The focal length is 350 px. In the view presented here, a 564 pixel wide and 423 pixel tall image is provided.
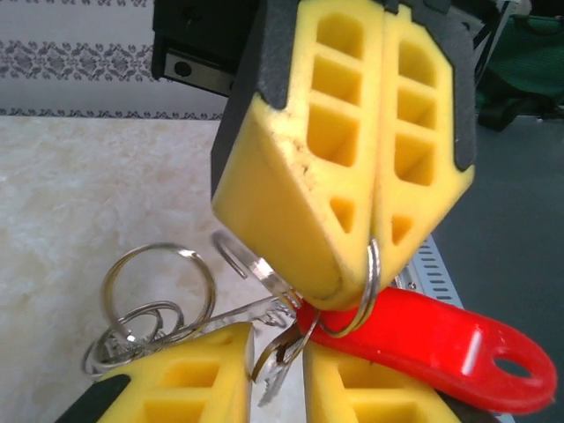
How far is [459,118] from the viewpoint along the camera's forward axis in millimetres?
77

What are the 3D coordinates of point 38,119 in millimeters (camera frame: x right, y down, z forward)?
(-439, -175, 632)

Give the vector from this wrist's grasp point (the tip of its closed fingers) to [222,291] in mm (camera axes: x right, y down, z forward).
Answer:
(-62, 53, 300)

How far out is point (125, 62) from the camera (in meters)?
0.649

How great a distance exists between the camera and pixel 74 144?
1.915 feet

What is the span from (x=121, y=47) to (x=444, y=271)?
25.73 inches

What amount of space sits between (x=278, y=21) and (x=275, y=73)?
0.012 metres

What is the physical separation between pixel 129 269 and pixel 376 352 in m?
0.396

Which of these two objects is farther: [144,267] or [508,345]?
[144,267]

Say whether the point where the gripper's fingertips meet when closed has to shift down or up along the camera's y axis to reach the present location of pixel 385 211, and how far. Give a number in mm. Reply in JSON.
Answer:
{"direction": "up", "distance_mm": 35}

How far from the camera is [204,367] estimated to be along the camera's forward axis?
0.237 ft

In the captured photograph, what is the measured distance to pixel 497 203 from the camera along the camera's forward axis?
20.53 inches

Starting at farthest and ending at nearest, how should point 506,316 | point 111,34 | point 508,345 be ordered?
point 111,34, point 506,316, point 508,345

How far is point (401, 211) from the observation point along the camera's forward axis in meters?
0.066

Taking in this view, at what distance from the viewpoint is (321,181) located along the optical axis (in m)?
0.060

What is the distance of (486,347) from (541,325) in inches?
16.54

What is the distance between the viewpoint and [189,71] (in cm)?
12.0

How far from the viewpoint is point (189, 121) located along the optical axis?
2.123 ft

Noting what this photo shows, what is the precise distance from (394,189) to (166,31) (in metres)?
0.084

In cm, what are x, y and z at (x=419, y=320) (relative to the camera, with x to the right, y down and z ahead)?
(2.7, 2.0, 6.5)

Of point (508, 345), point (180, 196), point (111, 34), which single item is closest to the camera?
point (508, 345)

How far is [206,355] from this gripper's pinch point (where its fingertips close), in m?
0.027

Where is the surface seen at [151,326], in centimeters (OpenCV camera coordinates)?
(-13.1, 11.7, 36.0)

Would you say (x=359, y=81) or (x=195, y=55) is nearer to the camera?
(x=359, y=81)

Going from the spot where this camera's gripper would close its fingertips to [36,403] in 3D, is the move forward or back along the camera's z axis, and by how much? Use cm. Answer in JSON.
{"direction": "forward", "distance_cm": 21.2}

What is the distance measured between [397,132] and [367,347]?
0.043 m

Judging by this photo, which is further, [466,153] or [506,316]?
[506,316]
